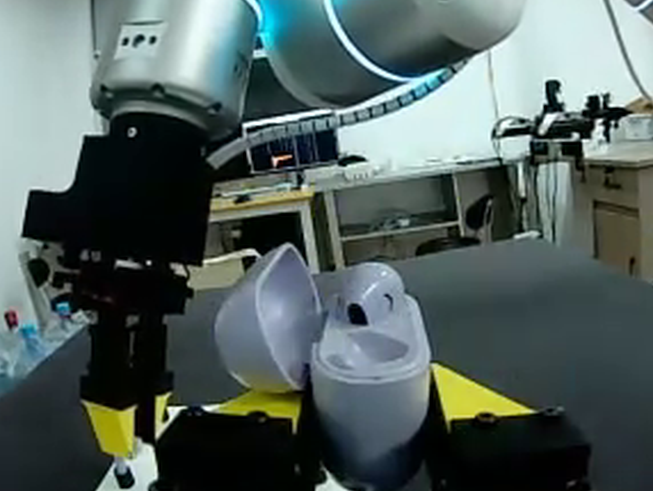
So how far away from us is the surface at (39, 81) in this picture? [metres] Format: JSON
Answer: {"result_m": 2.52}
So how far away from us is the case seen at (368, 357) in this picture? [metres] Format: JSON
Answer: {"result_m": 0.10}
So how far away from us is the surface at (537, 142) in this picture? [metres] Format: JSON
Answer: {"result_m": 2.02}
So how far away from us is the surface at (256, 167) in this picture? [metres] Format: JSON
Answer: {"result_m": 2.51}
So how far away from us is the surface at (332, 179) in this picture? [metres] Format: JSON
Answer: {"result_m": 2.43}
